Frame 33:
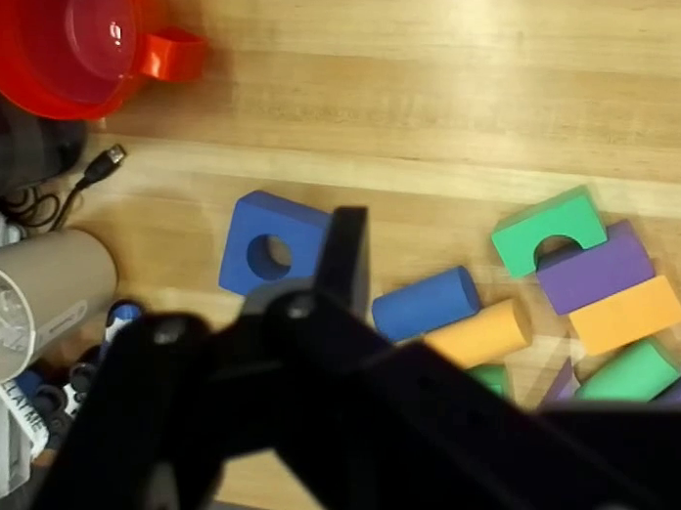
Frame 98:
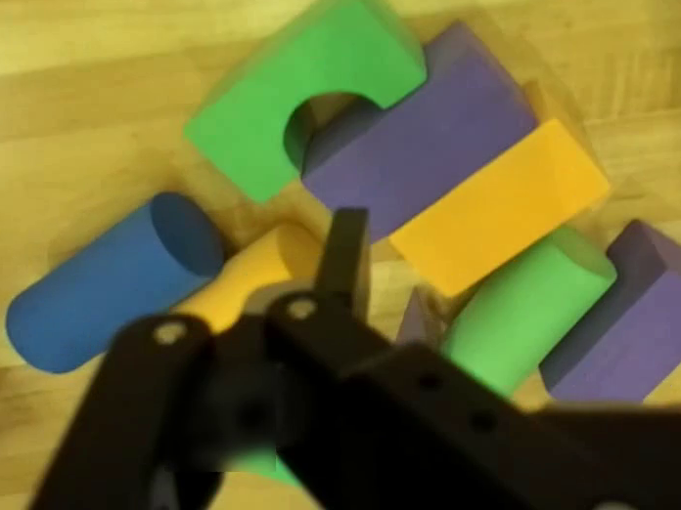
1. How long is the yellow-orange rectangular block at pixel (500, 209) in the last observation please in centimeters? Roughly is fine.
7 centimetres
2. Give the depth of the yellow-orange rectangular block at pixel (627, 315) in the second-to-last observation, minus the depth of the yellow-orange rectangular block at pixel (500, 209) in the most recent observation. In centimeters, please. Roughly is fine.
27 centimetres
